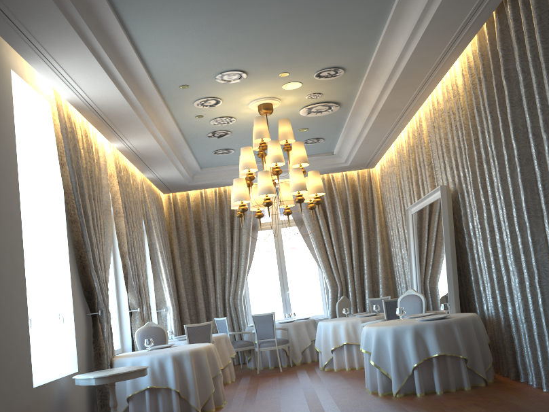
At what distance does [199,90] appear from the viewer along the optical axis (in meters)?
8.41

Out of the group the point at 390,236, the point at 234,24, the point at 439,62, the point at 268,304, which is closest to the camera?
the point at 234,24

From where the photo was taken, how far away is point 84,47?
20.0ft

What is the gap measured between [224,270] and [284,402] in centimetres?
634

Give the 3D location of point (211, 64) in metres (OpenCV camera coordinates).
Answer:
(-0.79, -1.77, 7.60)

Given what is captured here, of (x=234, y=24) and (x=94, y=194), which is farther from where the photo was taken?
(x=94, y=194)

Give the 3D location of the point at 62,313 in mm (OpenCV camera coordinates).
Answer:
(-2594, 1316, 7318)

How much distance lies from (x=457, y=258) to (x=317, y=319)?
547cm

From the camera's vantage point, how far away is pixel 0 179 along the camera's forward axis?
18.8 feet

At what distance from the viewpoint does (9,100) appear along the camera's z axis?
6208 mm

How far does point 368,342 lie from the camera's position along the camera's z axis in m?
7.69

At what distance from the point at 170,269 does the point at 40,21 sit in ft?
27.3

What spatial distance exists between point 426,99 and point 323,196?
5.24 metres

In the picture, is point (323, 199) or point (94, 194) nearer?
point (94, 194)

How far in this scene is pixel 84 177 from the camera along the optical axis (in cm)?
797

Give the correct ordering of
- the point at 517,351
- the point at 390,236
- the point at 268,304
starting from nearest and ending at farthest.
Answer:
the point at 517,351
the point at 390,236
the point at 268,304

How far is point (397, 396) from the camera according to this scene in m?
7.16

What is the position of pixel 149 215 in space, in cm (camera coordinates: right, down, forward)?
(-254, 19, 1220)

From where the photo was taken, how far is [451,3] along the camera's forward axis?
20.3ft

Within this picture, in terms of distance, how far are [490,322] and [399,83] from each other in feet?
11.3

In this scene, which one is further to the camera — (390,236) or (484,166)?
(390,236)

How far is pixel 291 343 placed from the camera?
470 inches

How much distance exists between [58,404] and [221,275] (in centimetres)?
749
